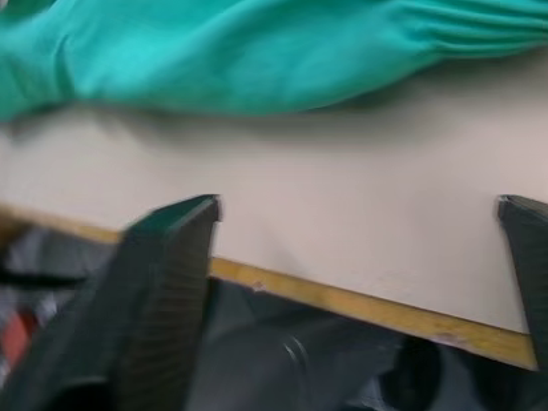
please estimate depth for pixel (492, 96)
(A) 4.5 inches
(B) 8.3 inches
(C) 28.6 inches
(D) 15.4 inches
(A)
Between pixel (321, 101) and pixel (202, 4), which is nearer the lens?
(A) pixel (202, 4)
(B) pixel (321, 101)
(B)
Pixel (434, 257) and pixel (204, 57): how much farther off is the second one?
(A) 0.9 inches
(B) 1.7 inches
(A)
For this image, determine the depth of pixel (393, 295).
(A) 5.1 inches
(B) 9.5 inches
(A)
dist pixel (202, 4) to pixel (454, 245)?
(A) 4.1 inches
(B) 2.2 inches
(A)
Range to pixel (454, 245)?
(A) 3.0 inches
(B) 1.9 inches
(C) 7.2 inches
(D) 4.6 inches
(D)
what's the real distance pixel (492, 96) to pixel (321, 101)
(A) 1.6 inches
(B) 0.8 inches
(A)
